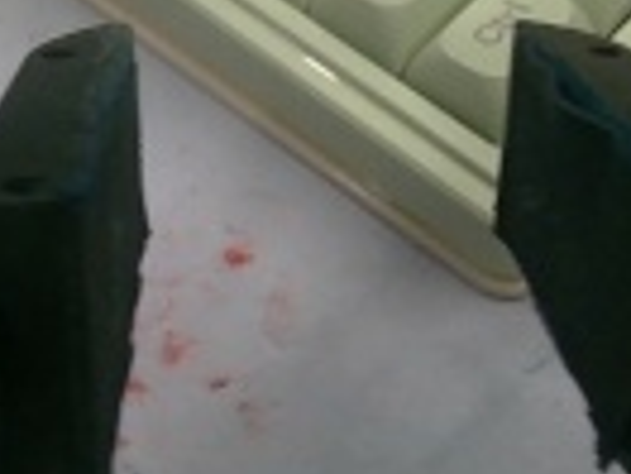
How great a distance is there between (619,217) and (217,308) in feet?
0.278

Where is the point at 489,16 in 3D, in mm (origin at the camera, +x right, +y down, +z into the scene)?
(24, -31, 145)

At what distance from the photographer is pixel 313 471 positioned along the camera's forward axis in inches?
5.82

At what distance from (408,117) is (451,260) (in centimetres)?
2.3

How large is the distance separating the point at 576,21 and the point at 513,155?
0.041m

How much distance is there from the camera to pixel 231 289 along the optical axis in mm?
163

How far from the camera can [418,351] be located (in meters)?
0.154

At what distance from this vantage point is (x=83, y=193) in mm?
80

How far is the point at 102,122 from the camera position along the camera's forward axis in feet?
0.299

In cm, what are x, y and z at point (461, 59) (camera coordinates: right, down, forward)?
(2.0, -2.4, 14.2)

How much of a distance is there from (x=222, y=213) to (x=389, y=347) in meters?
0.036

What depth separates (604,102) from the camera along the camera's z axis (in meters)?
0.093

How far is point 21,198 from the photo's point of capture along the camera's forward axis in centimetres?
7.8

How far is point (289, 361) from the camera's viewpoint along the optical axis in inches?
6.13

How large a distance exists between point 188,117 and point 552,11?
0.216 ft

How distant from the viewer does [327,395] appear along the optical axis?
15.3 centimetres

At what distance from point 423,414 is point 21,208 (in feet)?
0.281

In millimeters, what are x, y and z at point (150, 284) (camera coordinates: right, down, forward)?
(-26, 7, 165)
